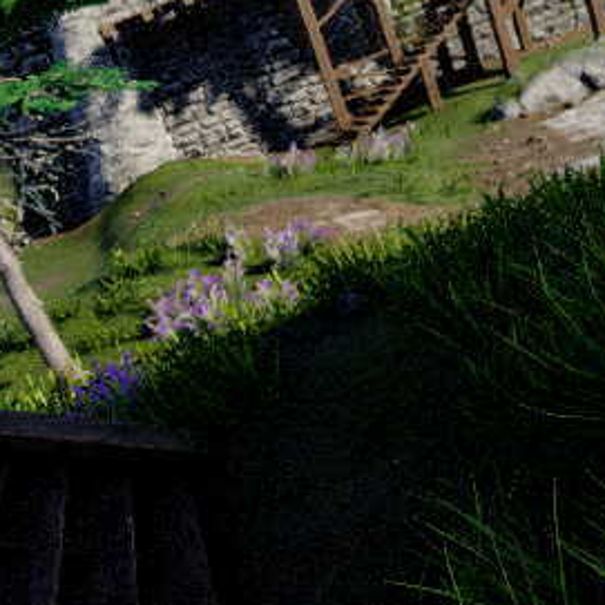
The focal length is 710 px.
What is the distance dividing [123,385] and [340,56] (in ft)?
68.4

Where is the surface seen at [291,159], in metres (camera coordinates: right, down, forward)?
(-0.38, -3.52, 17.49)

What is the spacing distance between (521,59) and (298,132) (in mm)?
7888

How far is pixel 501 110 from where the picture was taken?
1923 centimetres

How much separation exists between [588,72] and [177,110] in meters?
12.5

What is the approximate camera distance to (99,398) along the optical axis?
236 inches

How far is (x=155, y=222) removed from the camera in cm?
1705

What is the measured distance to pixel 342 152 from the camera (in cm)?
1841

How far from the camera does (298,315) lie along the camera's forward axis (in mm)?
7189

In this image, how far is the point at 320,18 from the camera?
24400 mm

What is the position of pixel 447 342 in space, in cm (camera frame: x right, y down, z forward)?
(71, 19, 391)

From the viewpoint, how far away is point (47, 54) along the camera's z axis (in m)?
24.9

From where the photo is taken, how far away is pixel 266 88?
79.8 ft

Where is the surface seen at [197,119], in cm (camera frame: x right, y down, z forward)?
(-373, -640, 2425)

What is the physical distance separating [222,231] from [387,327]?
325 inches

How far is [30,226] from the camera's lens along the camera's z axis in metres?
26.2
